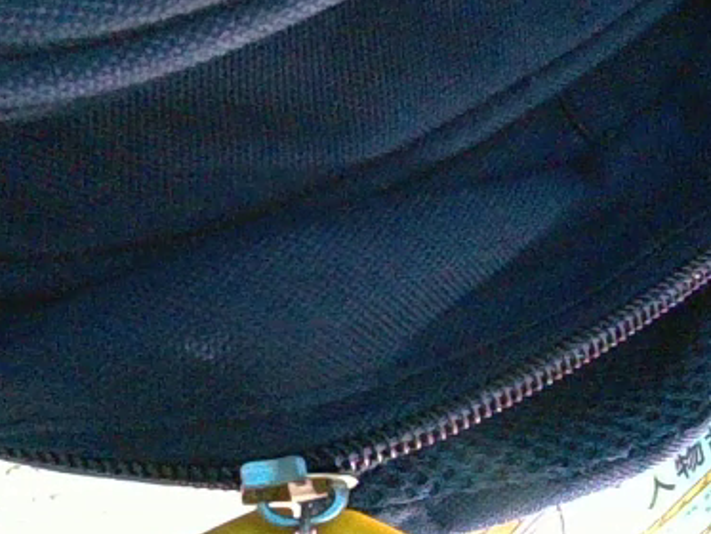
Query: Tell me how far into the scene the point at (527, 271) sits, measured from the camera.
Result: It's about 0.112 m away.
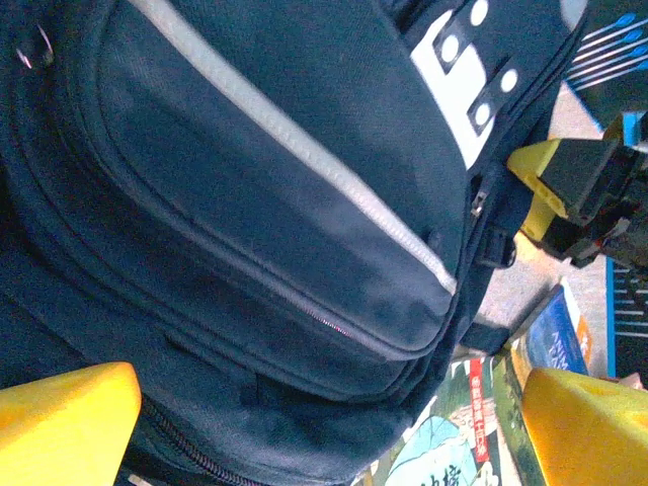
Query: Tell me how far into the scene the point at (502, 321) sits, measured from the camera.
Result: It's about 0.403 m away.
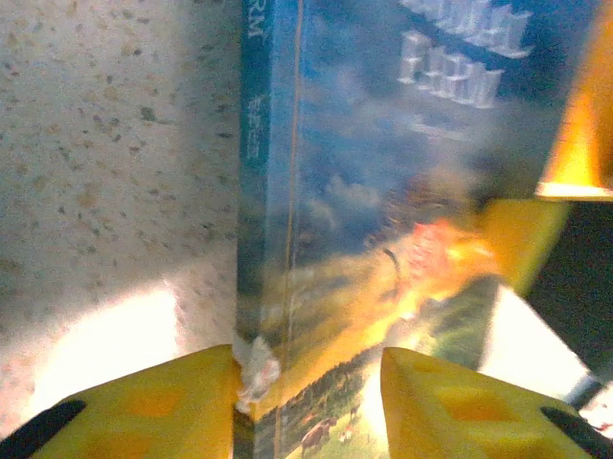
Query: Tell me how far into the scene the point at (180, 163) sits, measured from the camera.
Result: It's about 0.103 m away.
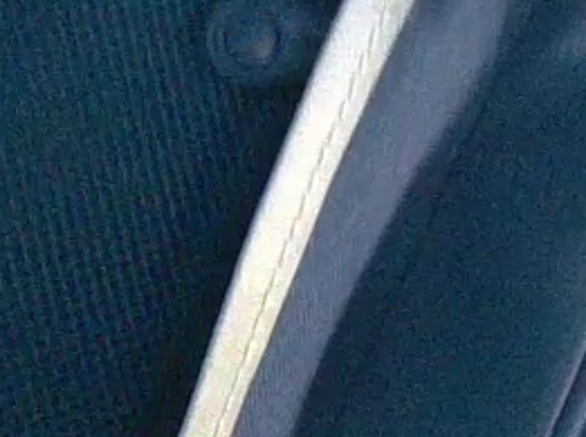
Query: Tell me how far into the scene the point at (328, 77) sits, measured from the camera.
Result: It's about 0.128 m away.
